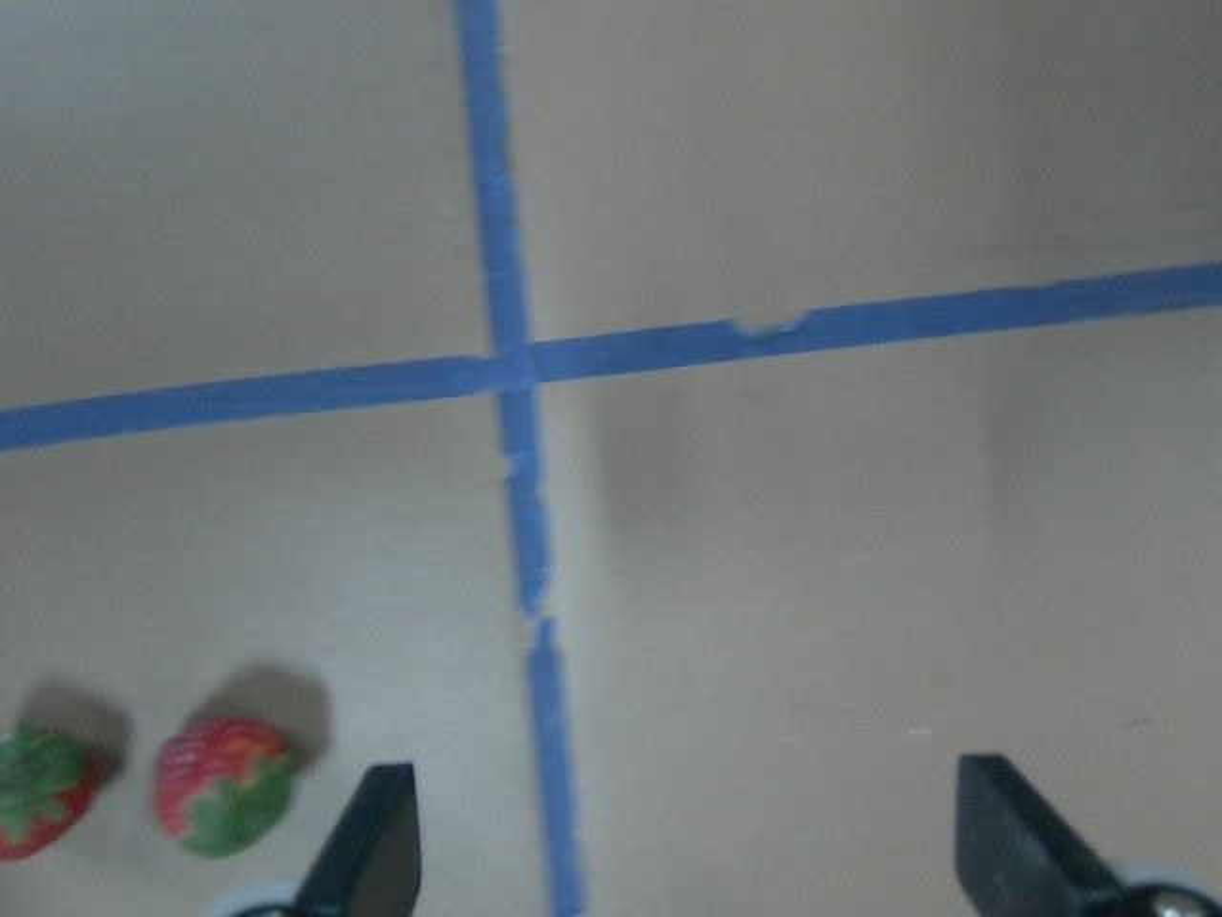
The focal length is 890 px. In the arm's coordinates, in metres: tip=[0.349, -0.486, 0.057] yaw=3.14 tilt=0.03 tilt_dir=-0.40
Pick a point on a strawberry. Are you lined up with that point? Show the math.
Strawberry: at (48, 774)
Spot straight below the gripper: (672, 662)
Gap right in the image: about -0.154 m
Gap up in the image: about -0.021 m
Image right, in the arm's axes = (cos(yaw), sin(yaw)) = (cos(3.14), sin(3.14)) = (-1.000, 0.002)
Image up, in the arm's axes = (-sin(yaw), cos(yaw)) = (-0.002, -1.000)
Move = gap right * image right + gap up * image up = -0.154 * (-1.000, 0.002) + (-0.021) * (-0.002, -1.000) = (0.154, 0.021) m
New position = tip + move = (0.349, -0.486) + (0.154, 0.021) = (0.503, -0.465) m
Length of the move = sqrt(0.154^2 + 0.021^2) = 0.155 m
Lined up (within 0.02 m)? 0.155 >= 0.02, so no
